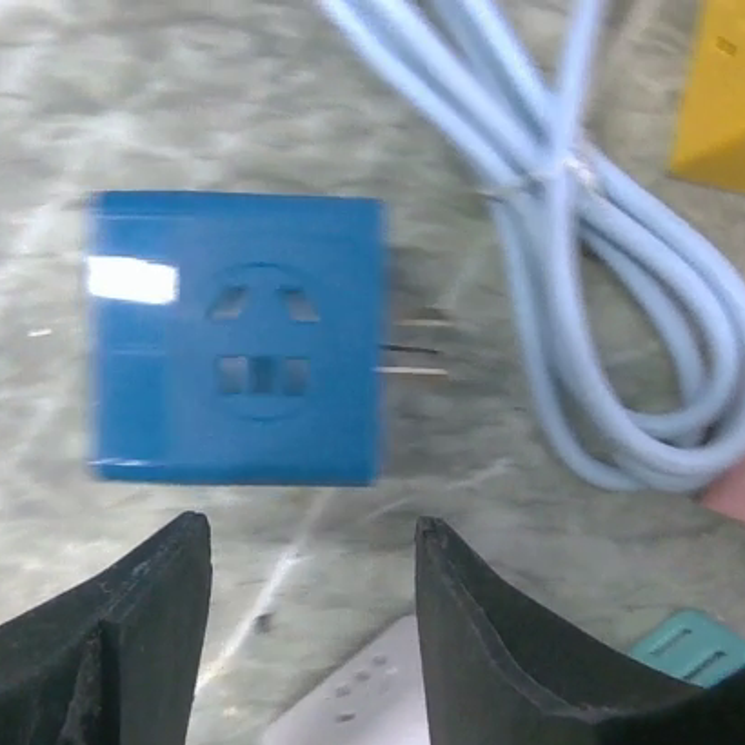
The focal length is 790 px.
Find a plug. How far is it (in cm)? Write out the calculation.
Location: (231, 277)
Edge pixels: (237, 195), (237, 484)
Size in pixels = 484 - 195 = 289 px
Actual size ≈ 5.5 cm
Depth = focal length * actual size / size in pixels = 790 * 5.5 / 289 = 15.0 cm
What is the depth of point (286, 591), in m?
0.22
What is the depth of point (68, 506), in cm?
21.8
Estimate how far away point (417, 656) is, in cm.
19.9
